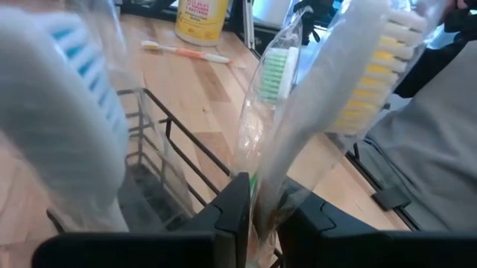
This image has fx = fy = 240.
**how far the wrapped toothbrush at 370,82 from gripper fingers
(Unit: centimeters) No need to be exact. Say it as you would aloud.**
Six centimetres.

